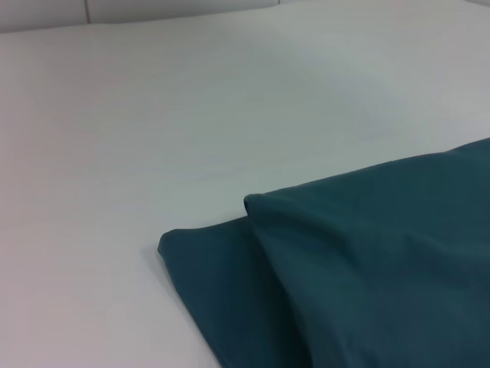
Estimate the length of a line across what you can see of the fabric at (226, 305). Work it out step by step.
True size ~ 5.9 cm
Opposite edges: (195, 321), (277, 280)
Size in pixels = sqrt((277 - 195)**2 + (321 - 280)**2) = 92 px
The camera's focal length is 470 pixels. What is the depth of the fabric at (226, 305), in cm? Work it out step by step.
Depth = focal length * true size / size in pixels = 470 * 5.9 / 92 = 30.1 cm
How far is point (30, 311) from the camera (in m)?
0.284
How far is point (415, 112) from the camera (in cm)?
53.4
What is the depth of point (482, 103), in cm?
55.6
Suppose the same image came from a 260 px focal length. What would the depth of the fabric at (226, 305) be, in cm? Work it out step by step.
Depth = focal length * true size / size in pixels = 260 * 5.9 / 92 = 16.7 cm
